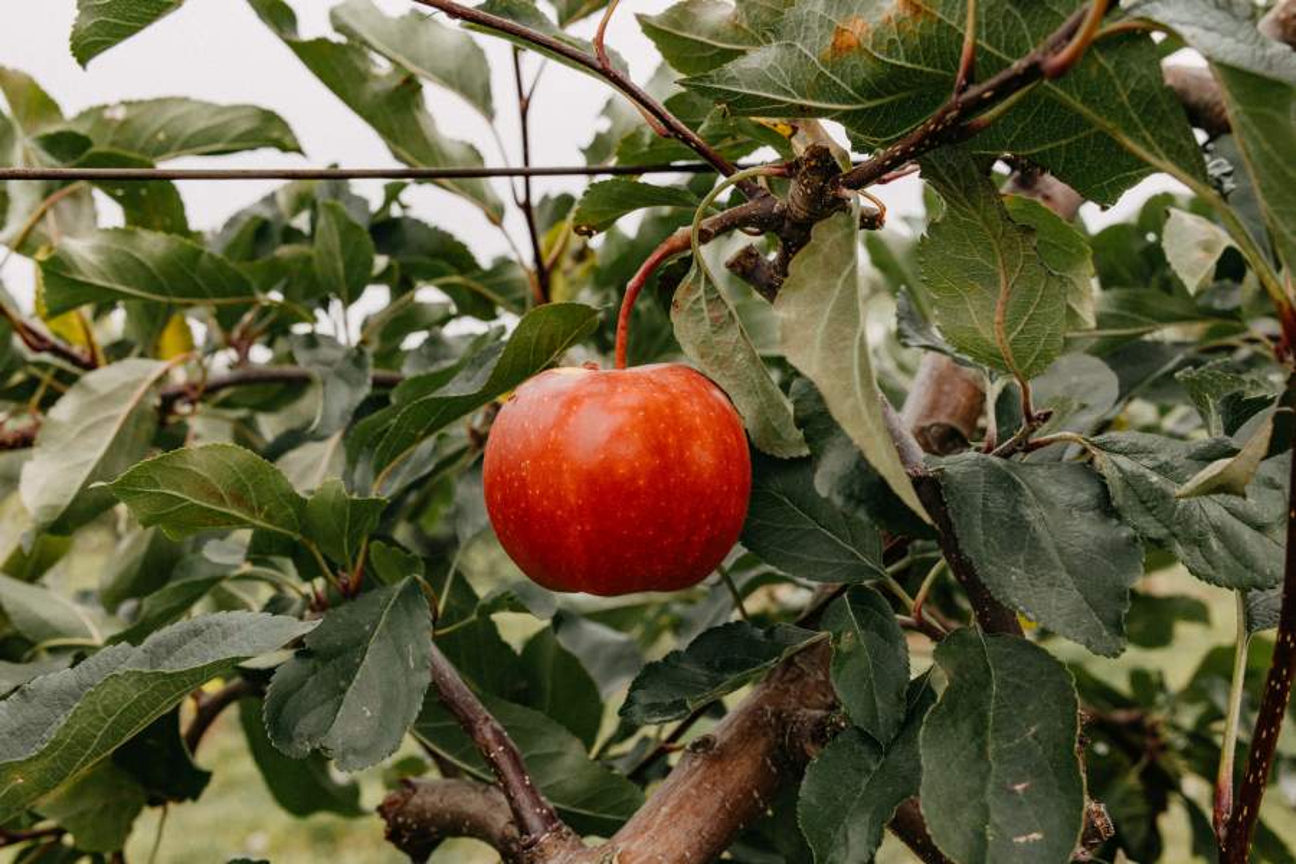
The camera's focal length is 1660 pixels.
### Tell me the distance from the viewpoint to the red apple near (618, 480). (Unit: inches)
~18.9 inches

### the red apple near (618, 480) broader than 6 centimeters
yep

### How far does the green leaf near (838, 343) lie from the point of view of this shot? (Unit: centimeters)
~39.8 centimeters

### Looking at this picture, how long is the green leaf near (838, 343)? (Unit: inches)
~3.0 inches

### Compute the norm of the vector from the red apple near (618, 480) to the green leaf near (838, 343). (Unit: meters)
~0.103 meters

